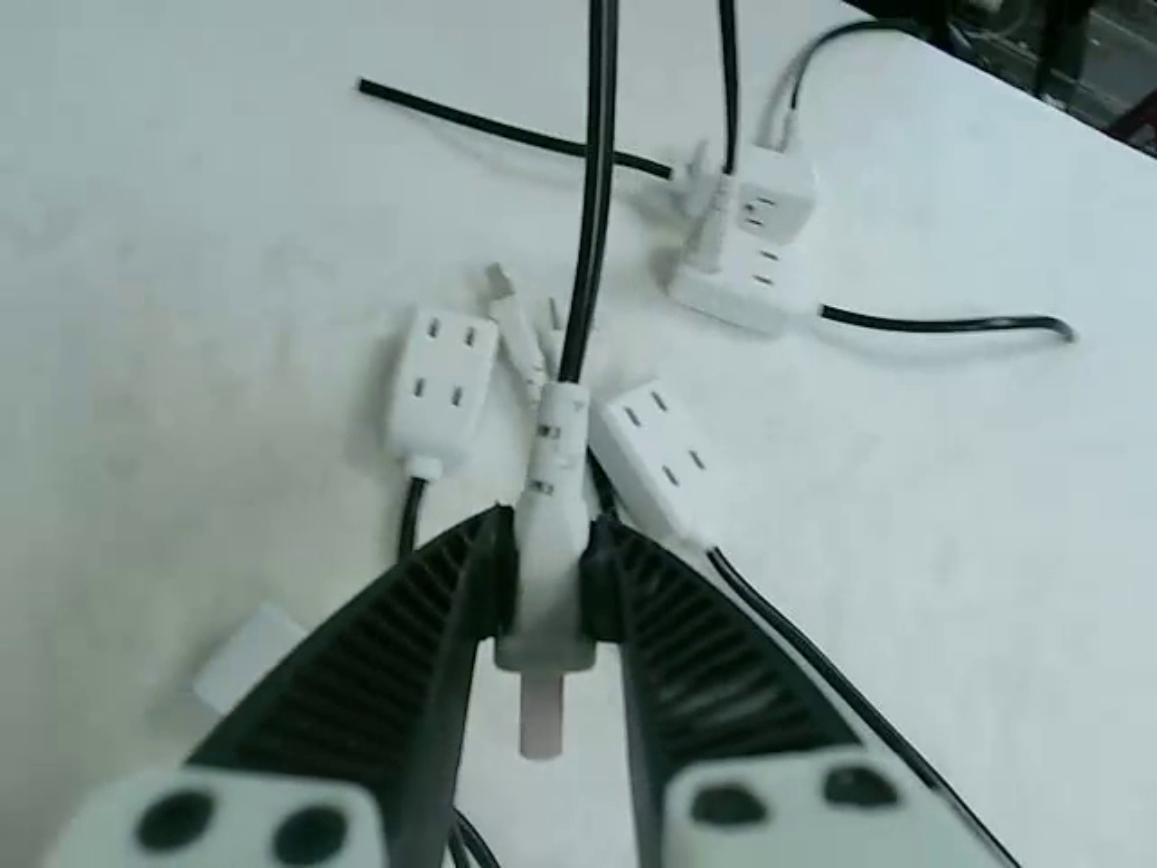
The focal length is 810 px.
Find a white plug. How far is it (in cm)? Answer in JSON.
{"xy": [447, 357], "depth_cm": 26.3}
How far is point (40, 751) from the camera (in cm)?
21.0
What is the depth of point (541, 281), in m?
0.303
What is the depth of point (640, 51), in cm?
36.6
